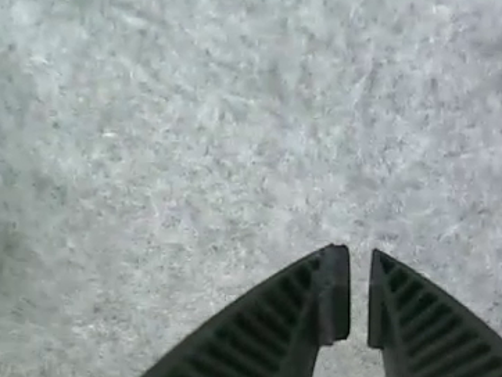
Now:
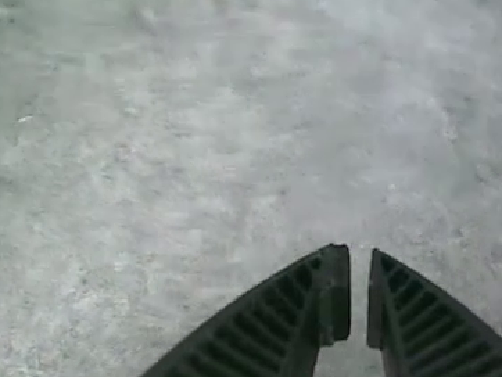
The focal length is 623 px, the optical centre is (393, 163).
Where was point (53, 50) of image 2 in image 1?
[168, 78]
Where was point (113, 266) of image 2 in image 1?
[135, 304]
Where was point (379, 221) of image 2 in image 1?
hidden
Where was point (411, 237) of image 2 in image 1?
hidden
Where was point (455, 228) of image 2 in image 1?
hidden
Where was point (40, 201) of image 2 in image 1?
[85, 218]
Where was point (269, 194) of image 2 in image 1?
hidden
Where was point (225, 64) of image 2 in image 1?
[343, 152]
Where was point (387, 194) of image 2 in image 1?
hidden
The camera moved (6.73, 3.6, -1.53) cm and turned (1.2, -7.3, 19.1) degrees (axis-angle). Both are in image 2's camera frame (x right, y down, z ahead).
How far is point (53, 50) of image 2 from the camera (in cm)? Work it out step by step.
Same point in image 1: (168, 78)
Lens distortion: small
Corrected for the turn = (168, 78) rotated by (-1.2, 7.3, -19.1) degrees = (241, 156)
Shift in x = 241 − 53 = 188 px
Pixels from centre = 241 − 393 = -152 px
Depth = (focal length × move right − pixels from centre × move ahead) / shift = (623 × 6.73 − (-152) × (-1.53)) / 188 = (4192.79 − 232.56) / 188 = 3960.23 / 188 = 21.1 cm
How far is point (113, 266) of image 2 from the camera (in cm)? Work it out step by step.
Same point in image 1: (135, 304)
Lens distortion: small
Corrected for the turn = (135, 304) rotated by (-1.2, 7.3, -19.1) degrees = (281, 374)
Shift in x = 281 − 113 = 168 px
Pixels from centre = 281 − 393 = -112 px
Depth = (focal length × move right − pixels from centre × move ahead) / shift = (623 × 6.73 − (-112) × (-1.53)) / 168 = (4192.79 − 171.36) / 168 = 4021.43 / 168 = 23.9 cm
